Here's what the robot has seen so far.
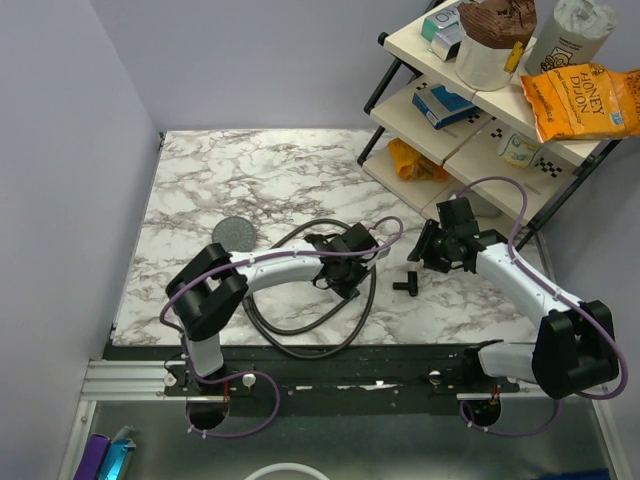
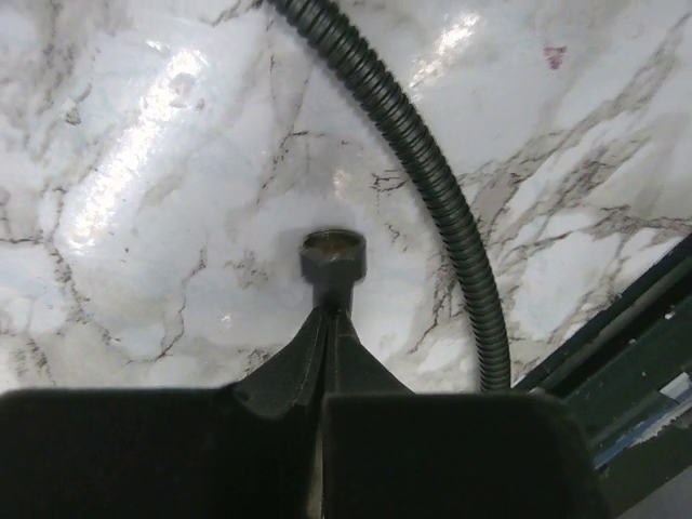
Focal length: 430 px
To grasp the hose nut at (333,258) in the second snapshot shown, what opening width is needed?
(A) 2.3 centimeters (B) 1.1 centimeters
(A) 2.3 centimeters
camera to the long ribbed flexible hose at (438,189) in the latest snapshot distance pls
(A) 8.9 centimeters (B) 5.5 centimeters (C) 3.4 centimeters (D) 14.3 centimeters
(D) 14.3 centimeters
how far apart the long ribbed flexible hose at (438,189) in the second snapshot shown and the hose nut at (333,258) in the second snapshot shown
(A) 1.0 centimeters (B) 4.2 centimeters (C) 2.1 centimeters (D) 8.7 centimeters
(B) 4.2 centimeters
